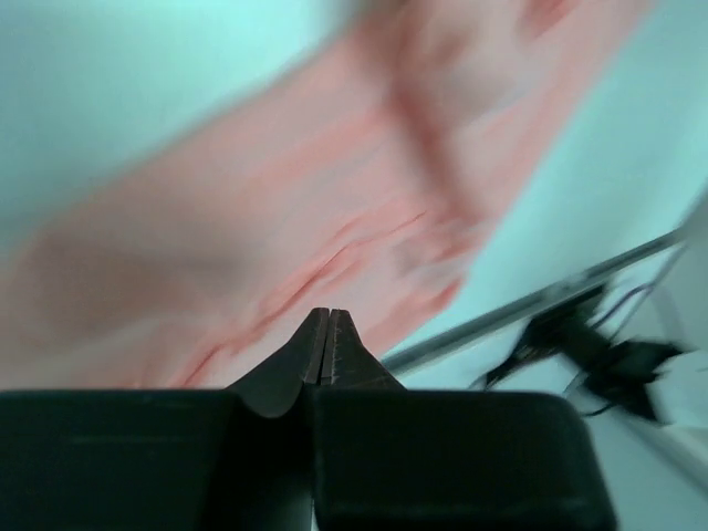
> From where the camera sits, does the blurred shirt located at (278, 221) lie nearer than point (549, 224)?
yes
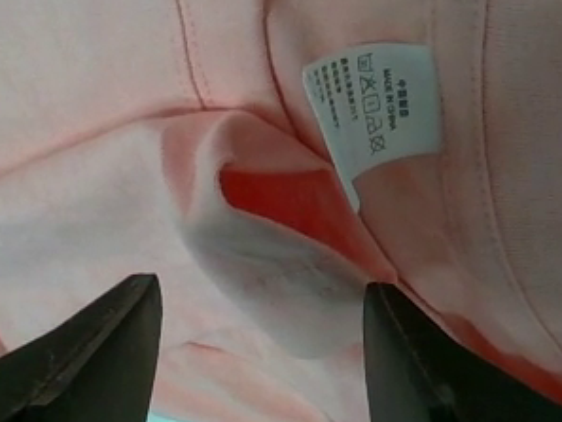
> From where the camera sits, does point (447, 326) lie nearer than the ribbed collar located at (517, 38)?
no
